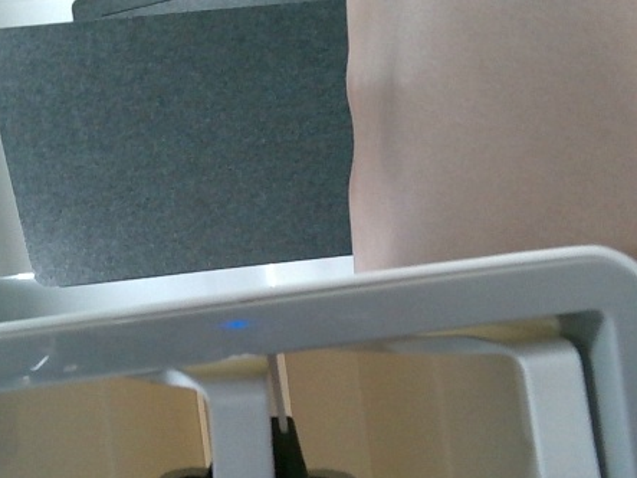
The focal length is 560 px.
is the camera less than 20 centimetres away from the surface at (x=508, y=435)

yep

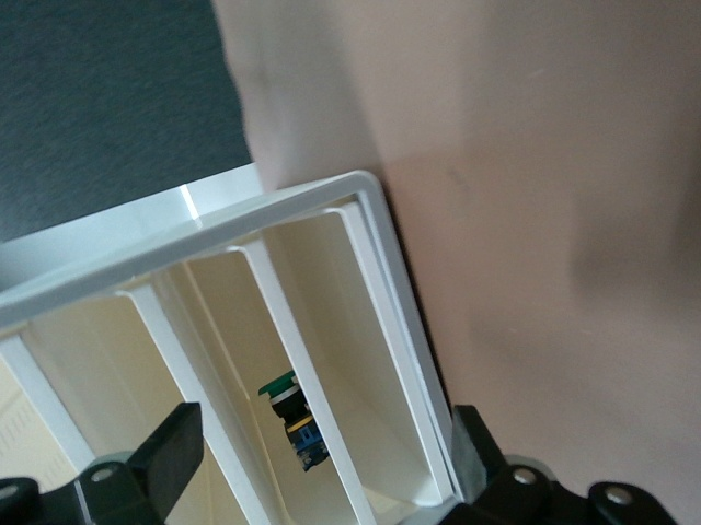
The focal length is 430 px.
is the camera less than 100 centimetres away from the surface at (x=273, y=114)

yep

